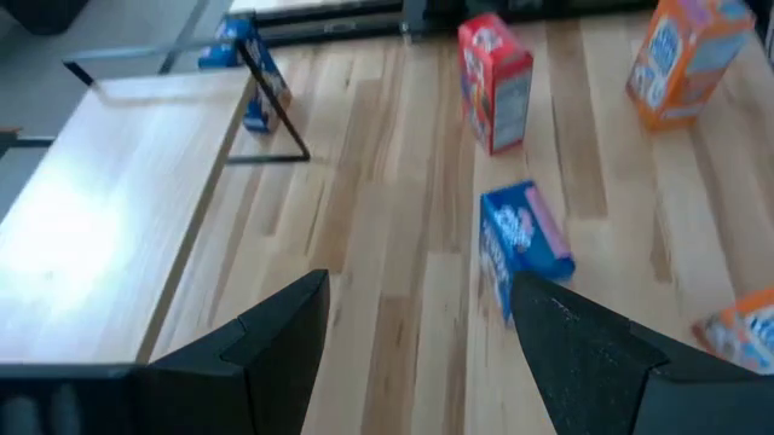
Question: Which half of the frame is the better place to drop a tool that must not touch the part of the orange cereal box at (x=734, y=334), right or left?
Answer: left

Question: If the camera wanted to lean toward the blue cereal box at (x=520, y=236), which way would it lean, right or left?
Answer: right

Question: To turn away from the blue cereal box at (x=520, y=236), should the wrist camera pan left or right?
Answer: left

